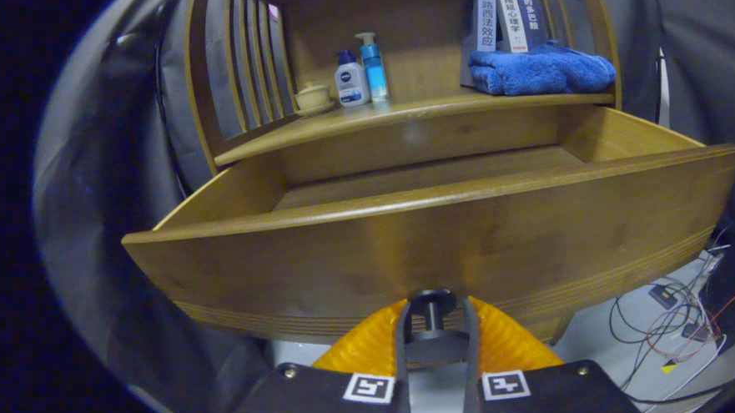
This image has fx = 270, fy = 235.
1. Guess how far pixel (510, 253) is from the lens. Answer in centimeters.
Roughly 12.7 cm
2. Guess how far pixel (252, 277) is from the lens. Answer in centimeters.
Roughly 16.6 cm
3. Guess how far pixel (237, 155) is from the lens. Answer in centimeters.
Roughly 36.1 cm
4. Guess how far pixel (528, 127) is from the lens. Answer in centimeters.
Roughly 38.4 cm
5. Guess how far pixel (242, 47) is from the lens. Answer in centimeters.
Roughly 42.5 cm
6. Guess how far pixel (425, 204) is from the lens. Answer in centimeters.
Roughly 12.0 cm
